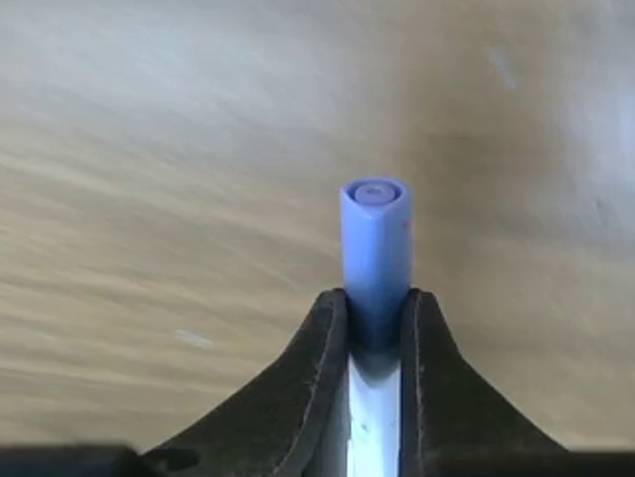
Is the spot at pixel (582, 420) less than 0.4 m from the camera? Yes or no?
yes

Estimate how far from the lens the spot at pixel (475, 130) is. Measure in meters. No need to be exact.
The camera is 0.16 m from the spot at pixel (475, 130).

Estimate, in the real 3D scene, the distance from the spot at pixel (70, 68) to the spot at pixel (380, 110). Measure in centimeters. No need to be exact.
approx 7 cm

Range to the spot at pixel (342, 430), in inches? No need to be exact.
Approximately 4 in.

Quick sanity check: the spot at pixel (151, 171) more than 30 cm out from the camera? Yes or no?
no

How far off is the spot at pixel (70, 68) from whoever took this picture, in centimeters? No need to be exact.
That's 17 cm.

